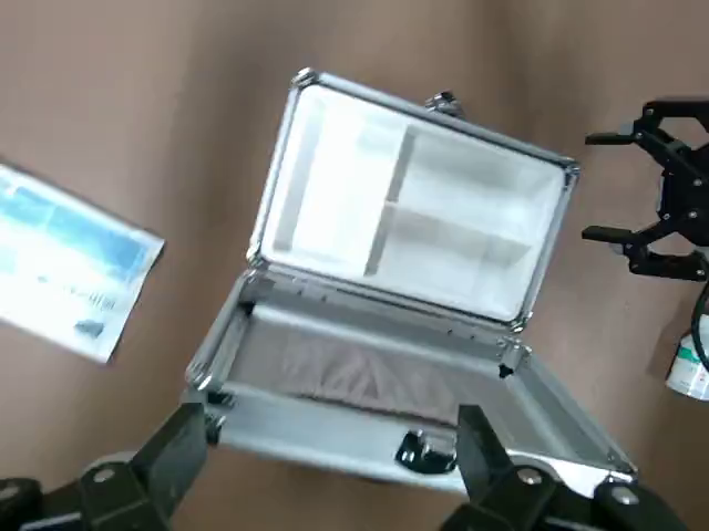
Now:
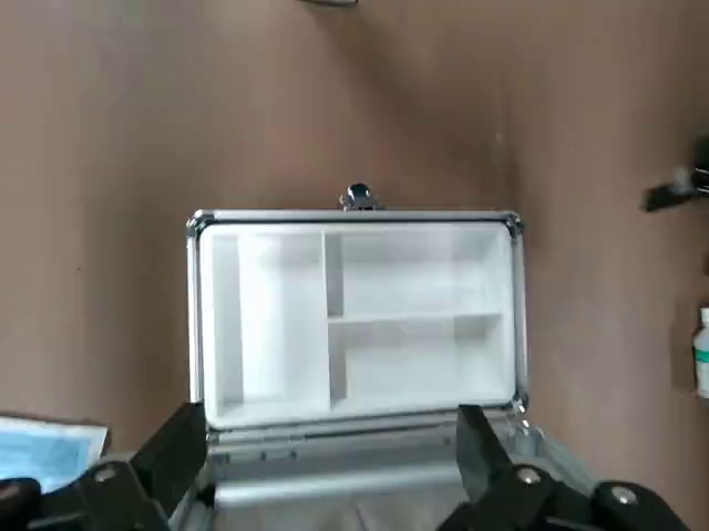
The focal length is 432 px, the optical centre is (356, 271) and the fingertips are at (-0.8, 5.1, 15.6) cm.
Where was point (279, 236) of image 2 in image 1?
[368, 115]
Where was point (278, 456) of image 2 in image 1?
[312, 296]
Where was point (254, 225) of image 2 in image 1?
[350, 97]
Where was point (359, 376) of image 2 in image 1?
[392, 259]
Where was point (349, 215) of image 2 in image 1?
[432, 115]
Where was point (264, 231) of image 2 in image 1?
[358, 105]
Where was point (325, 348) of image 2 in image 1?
[375, 225]
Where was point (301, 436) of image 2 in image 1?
[334, 287]
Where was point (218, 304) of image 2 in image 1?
[297, 160]
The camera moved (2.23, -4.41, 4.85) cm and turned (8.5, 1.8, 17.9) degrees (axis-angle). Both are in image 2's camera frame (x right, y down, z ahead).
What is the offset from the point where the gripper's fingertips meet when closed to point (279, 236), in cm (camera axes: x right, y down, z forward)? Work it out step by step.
In image 1: (368, 115)
Lens distortion: small
Without the rotation = (368, 115) rotated by (-8.5, -1.8, -17.9) degrees = (317, 189)
Parallax in y = 189 - 236 = -47 px
Pixels from centre = 189 - 271 = -82 px
Depth = (focal length * move down - pixels from centre * move ahead) / parallax = (432 * (-4.41) - (-82) * 4.85) / (-47) = (-1905.12 - (-397.7)) / (-47) = -1507.42 / (-47) = 32.1 cm
Right of the camera = (x - centre x) * depth / focal length = (279 - 356) * 32.1 / 432 = -5.7 cm
Down from the camera = (y - centre y) * depth / focal length = (236 - 271) * 32.1 / 432 = -2.6 cm
From the fingertips = (right, down, depth) - fingertips = (-5.7, -2.6, 32.1) - (-0.8, 5.1, 15.6) = (-4.9, -7.7, 16.5) cm
Would the fingertips close on that exact spot? no
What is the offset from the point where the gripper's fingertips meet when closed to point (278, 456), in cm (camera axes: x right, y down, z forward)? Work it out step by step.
In image 1: (312, 296)
Lens distortion: small
Without the rotation = (312, 296) rotated by (-8.5, -1.8, -17.9) degrees = (318, 375)
Parallax in y = 375 - 456 = -81 px
Pixels from centre = 375 - 271 = 104 px
Depth = (focal length * move down - pixels from centre * move ahead) / parallax = (432 * (-4.41) - 104 * 4.85) / (-81) = (-1905.12 - 504.4) / (-81) = -2409.52 / (-81) = 29.7 cm
Right of the camera = (x - centre x) * depth / focal length = (278 - 356) * 29.7 / 432 = -5.4 cm
Down from the camera = (y - centre y) * depth / focal length = (456 - 271) * 29.7 / 432 = 12.7 cm
From the fingertips = (right, down, depth) - fingertips = (-5.4, 12.7, 29.7) - (-0.8, 5.1, 15.6) = (-4.6, 7.6, 14.1) cm
Would the fingertips close on that exact spot? no
